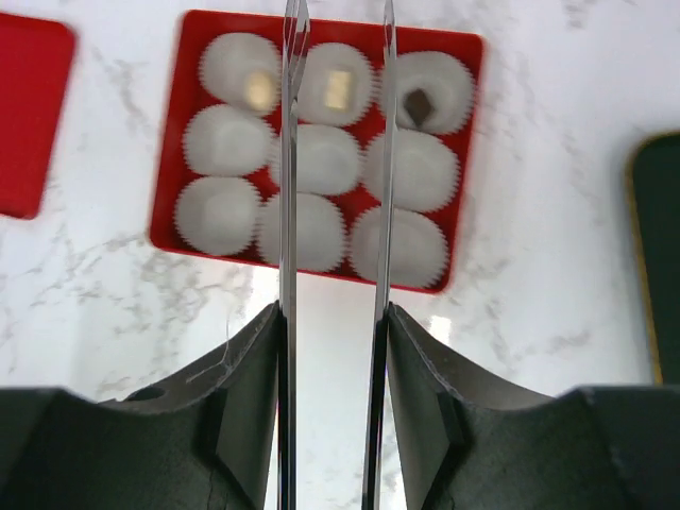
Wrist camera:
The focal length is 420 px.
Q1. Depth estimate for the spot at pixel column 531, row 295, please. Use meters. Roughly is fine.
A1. Approx. 0.36 m

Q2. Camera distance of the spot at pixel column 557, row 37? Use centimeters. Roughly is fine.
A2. Approx. 36 cm

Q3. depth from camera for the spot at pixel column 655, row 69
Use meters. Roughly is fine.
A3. Approx. 0.35 m

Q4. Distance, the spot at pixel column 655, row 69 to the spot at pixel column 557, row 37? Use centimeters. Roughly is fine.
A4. Approx. 9 cm

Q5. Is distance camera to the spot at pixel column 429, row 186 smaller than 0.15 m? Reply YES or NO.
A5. NO

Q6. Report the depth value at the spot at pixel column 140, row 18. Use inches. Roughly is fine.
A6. Approx. 16 in

